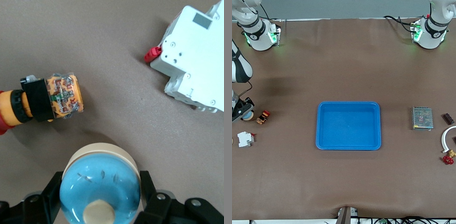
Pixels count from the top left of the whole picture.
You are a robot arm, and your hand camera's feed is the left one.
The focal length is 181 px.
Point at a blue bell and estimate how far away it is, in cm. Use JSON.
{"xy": [100, 187], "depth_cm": 11.5}
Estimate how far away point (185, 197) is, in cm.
18.2
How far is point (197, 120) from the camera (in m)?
0.176
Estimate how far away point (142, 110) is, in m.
0.173
